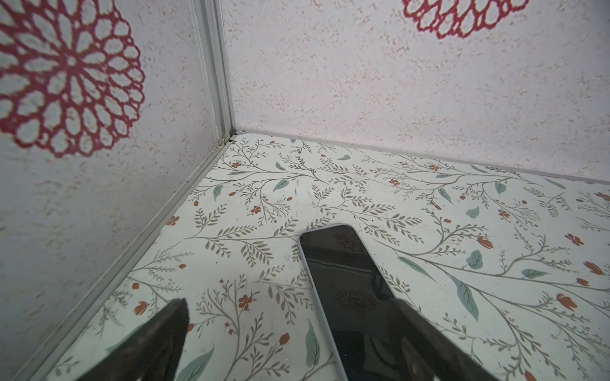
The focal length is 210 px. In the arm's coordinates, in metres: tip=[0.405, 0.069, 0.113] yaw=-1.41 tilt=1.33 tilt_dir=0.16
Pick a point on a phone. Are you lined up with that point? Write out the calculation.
Phone: at (352, 291)
Where the gripper would land if it went straight down: (289, 371)
Offset right in the image ≈ 0.058 m
Offset up in the image ≈ 0.052 m
Image right, in the arm's axes = (cos(yaw), sin(yaw)) = (cos(-1.41), sin(-1.41)) = (0.160, -0.987)
Image up, in the arm's axes = (-sin(yaw), cos(yaw)) = (0.987, 0.160)
Move = offset right · image right + offset up · image up = 0.058 · (0.160, -0.987) + 0.052 · (0.987, 0.160) = (0.061, -0.049) m
New position = tip + move = (0.405, 0.069) + (0.061, -0.049) = (0.466, 0.020) m
Length of the move = √(0.061² + (-0.049)²) = 0.078 m
Lined up (within 0.02 m)? 0.078 ≥ 0.02, so no
